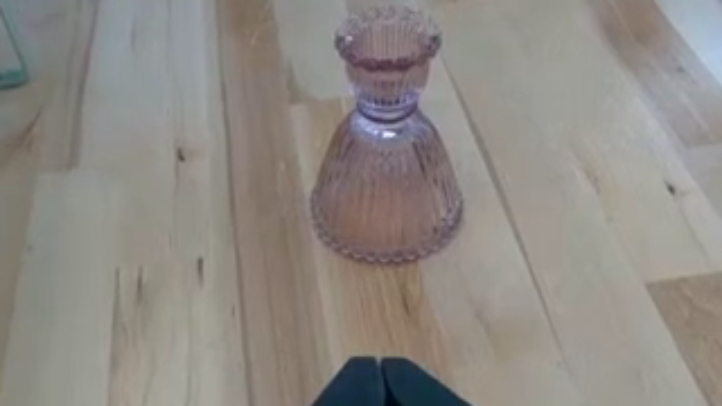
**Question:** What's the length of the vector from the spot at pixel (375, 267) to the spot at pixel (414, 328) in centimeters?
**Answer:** 3.6 cm

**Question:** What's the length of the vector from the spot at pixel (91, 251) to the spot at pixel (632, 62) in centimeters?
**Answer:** 30.7 cm

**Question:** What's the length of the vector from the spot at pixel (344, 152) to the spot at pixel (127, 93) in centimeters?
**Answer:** 16.5 cm

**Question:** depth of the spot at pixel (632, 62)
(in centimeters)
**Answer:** 42.3 cm

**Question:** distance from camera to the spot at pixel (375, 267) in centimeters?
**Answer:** 32.3 cm

